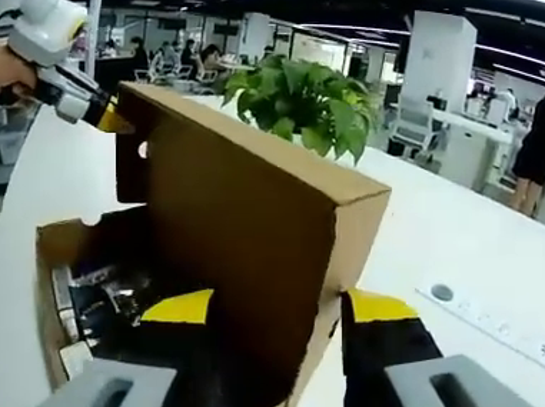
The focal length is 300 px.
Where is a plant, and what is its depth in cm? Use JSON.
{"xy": [295, 96], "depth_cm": 60.5}
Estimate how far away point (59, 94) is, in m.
0.23
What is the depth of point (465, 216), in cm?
65.9
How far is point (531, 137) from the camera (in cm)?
184.7
